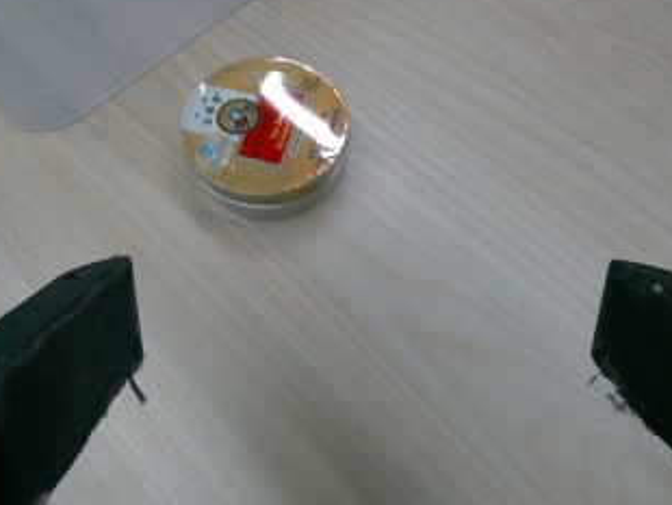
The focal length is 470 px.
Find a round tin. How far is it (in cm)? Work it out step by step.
Pixel: (265, 109)
Opposite edges: (183, 137), (345, 137)
Size in pixels = 345 − 183 = 162 px
Actual size ≈ 6.6 cm
Depth = focal length × actual size ÷ size in pixels = 470 × 6.6 ÷ 162 = 19.1 cm
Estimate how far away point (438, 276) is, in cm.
19.5
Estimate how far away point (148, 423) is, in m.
0.172
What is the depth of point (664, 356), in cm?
7.5
